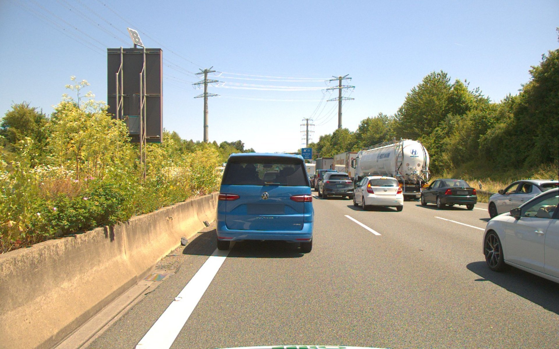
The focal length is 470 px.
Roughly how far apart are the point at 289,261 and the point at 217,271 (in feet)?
4.61

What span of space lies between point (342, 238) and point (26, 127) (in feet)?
186

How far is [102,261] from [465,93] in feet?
216

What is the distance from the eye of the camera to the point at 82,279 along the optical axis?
517cm

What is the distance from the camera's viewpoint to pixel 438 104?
64.2 meters

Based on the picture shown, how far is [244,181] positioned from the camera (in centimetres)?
864

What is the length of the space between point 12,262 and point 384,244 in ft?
25.7

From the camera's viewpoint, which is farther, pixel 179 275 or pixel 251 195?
pixel 251 195

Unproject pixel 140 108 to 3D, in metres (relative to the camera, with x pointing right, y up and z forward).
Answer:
(-3.31, 1.40, 10.86)

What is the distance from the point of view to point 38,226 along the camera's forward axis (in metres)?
4.42

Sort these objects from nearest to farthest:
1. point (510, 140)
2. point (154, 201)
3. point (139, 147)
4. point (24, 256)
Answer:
point (24, 256) < point (154, 201) < point (139, 147) < point (510, 140)

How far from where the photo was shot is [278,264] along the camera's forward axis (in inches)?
317

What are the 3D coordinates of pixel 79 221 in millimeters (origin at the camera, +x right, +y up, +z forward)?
(-2310, -536, 5320)

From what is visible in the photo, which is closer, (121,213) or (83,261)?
(83,261)

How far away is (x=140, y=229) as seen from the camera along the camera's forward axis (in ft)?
24.7

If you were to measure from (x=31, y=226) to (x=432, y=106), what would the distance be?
68666mm

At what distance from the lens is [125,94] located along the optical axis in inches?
427

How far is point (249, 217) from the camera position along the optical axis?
8.51m

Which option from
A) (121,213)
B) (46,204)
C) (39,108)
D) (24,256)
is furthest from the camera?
(39,108)

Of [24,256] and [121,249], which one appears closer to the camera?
[24,256]

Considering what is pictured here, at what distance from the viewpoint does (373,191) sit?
20.4m

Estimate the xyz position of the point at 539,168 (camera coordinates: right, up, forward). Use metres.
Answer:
(18.32, 0.23, 33.78)

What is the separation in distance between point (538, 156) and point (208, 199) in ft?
95.6
